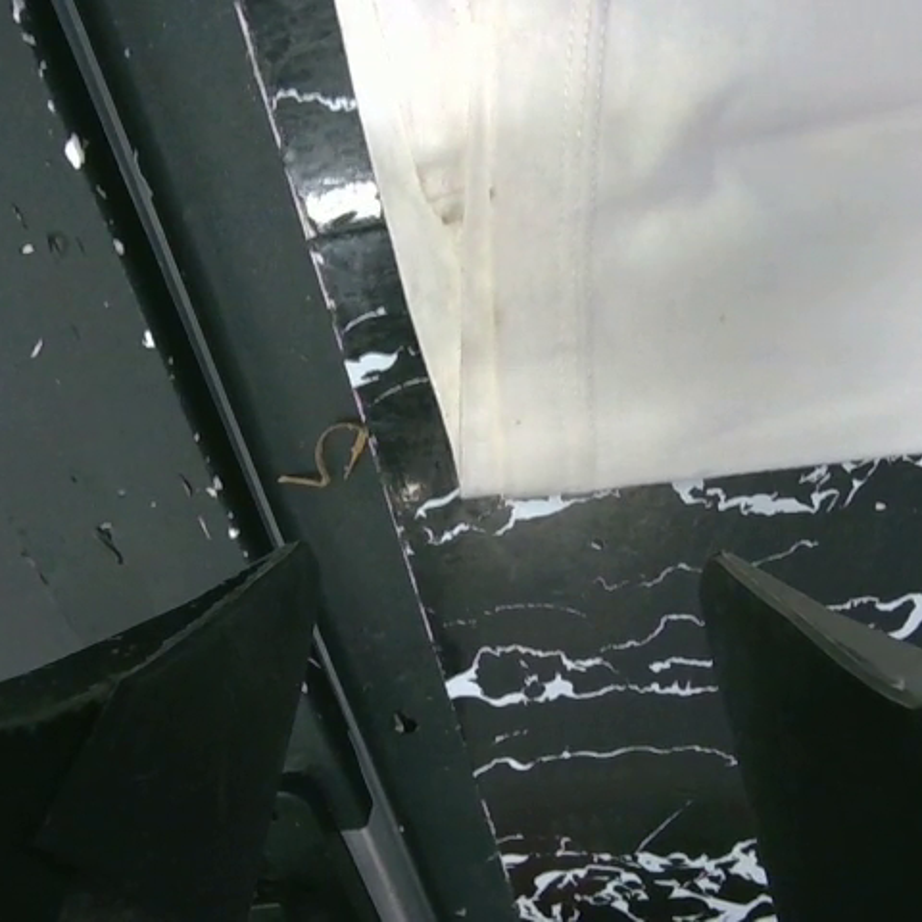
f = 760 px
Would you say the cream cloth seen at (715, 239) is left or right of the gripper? right
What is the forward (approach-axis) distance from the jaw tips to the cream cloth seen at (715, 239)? 5.8 cm
